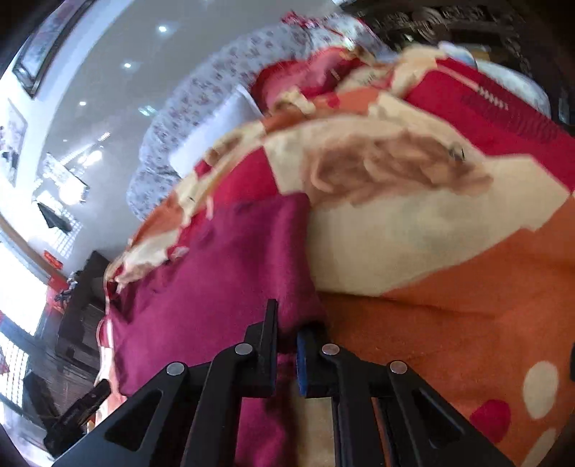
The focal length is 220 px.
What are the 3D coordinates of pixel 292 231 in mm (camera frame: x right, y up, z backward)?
(7, 12, -163)

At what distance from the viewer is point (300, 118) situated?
0.363 meters

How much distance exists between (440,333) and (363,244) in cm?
7.6

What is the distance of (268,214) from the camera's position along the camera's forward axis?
0.199 metres

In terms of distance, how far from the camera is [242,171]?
12.50 inches

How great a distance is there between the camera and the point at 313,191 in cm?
23.3

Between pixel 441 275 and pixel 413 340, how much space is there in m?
0.041

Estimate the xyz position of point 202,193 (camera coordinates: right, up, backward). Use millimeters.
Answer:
(-159, 108, -407)

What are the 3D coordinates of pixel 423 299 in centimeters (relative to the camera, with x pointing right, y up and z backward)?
(7.9, -2.9, -10.4)

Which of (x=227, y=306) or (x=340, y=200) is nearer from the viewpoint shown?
(x=227, y=306)

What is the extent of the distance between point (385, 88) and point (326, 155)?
0.215 metres

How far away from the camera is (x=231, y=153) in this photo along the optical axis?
39.0 cm

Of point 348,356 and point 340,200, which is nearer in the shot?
point 348,356

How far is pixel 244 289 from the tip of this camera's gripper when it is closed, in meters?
0.041

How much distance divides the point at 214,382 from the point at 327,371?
4.1 centimetres

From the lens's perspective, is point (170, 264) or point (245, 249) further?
point (170, 264)

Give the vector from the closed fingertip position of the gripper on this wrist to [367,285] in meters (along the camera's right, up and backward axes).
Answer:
(0.047, 0.015, 0.009)

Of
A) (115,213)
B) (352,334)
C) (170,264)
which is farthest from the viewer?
(115,213)

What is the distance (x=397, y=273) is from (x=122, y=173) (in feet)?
4.941

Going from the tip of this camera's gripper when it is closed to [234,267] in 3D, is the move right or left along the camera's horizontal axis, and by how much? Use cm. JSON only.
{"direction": "left", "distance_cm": 4.1}

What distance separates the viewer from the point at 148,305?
265 millimetres

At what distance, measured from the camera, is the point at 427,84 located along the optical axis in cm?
21.0

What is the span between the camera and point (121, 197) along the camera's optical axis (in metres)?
1.169

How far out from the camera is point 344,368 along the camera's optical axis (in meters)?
0.068

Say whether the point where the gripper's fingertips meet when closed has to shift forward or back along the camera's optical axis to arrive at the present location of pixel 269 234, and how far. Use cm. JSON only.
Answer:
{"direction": "forward", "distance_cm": 5.1}

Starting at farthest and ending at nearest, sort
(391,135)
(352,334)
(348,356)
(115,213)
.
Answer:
(115,213)
(391,135)
(352,334)
(348,356)

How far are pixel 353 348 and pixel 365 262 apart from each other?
0.052 m
